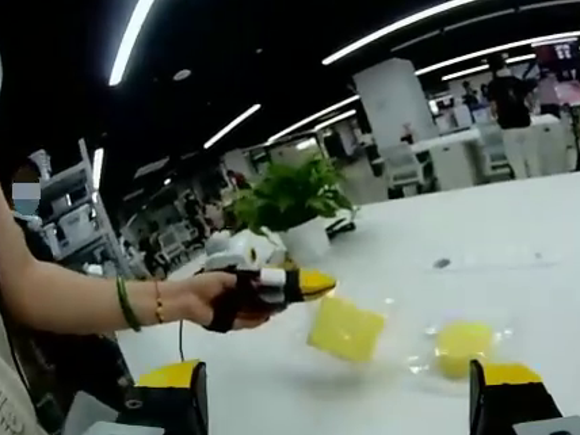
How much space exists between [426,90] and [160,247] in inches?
259.14

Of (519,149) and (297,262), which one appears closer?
(297,262)

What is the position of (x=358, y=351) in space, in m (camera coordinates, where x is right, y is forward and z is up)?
(0.086, 0.341, -0.177)

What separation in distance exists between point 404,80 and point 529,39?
327.1 cm

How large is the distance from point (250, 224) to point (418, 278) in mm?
565

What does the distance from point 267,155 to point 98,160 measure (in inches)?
132.41

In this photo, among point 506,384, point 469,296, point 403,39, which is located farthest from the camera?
point 403,39

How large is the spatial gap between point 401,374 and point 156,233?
6119mm

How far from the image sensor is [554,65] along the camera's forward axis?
5.606 feet

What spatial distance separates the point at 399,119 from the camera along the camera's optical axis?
207.61 inches

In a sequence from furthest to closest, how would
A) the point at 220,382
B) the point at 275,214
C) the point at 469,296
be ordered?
the point at 275,214
the point at 220,382
the point at 469,296

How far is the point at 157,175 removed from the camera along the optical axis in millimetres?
5663

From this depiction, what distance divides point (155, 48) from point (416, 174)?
3.41 metres

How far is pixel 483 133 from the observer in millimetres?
2453

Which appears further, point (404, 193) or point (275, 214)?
point (404, 193)

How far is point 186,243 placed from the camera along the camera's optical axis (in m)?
5.80

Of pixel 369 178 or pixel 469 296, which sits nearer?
pixel 469 296

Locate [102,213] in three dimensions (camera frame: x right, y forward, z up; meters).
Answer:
(-1.623, 2.082, 0.067)

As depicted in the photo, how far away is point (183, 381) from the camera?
8.4 cm

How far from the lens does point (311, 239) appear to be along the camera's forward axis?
87.0cm

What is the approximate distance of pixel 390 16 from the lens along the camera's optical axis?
3.19 meters

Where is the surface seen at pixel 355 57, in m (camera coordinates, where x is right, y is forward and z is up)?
(1.172, 4.971, 3.212)

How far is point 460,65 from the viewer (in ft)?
15.92
